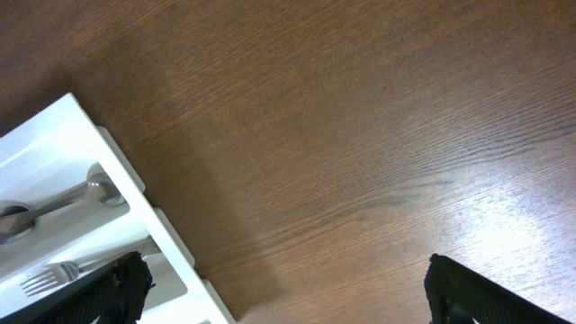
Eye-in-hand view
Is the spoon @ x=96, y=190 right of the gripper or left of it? For the spoon @ x=96, y=190, it's left.
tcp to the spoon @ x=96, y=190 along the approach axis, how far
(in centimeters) 20.6 cm in the pointing direction.
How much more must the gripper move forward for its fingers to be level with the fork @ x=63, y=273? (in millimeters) 188 mm from the fingertips.
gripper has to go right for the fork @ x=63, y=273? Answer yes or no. no
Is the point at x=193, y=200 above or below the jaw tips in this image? The point at x=193, y=200 appears above the jaw tips in the image.
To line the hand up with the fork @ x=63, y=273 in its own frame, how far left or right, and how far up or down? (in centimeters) You'd move 27.0 cm to the left and 19.8 cm down.
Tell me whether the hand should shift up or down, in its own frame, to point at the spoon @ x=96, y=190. The gripper should go down.
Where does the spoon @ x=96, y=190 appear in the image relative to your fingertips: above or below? The spoon @ x=96, y=190 appears above the fingertips in the image.
